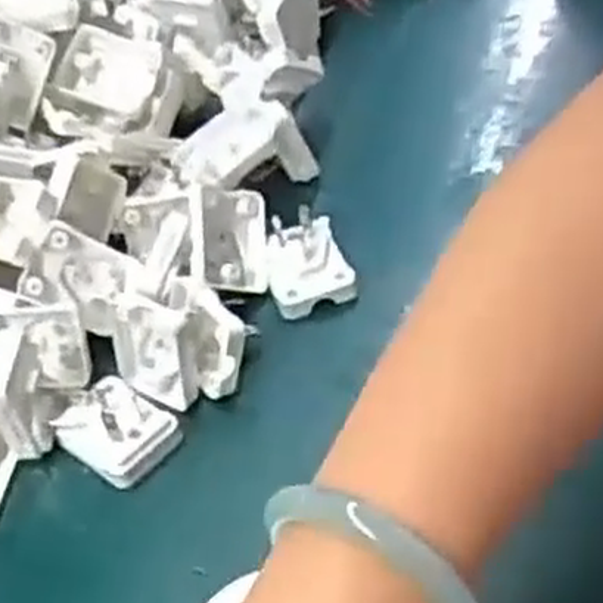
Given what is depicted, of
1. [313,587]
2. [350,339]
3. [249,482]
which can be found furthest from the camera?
[350,339]

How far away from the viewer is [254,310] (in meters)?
0.53

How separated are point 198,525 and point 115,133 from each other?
21.6cm

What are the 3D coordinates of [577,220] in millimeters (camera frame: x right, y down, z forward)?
(78, -23, 325)

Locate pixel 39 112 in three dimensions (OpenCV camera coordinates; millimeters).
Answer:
(-134, -95, 601)

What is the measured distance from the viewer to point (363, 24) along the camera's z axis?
0.69 meters

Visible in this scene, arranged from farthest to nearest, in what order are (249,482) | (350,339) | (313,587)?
1. (350,339)
2. (249,482)
3. (313,587)

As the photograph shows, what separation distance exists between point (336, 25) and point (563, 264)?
1.284ft

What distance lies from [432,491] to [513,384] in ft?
0.12

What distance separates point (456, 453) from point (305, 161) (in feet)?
1.05

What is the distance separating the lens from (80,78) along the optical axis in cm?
61.0

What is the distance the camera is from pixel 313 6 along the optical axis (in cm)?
66.8

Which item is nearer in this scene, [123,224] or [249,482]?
[249,482]

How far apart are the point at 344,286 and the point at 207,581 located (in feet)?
0.52

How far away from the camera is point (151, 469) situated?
0.47 meters

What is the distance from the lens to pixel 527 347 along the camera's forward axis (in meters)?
0.30

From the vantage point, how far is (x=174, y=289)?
50.5 cm

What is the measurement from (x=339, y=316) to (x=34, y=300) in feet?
0.45

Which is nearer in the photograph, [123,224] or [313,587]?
[313,587]

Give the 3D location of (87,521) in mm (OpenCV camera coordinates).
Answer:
(-88, 91, 466)

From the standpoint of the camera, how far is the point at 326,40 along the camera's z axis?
0.67 metres

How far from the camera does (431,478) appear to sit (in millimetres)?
298
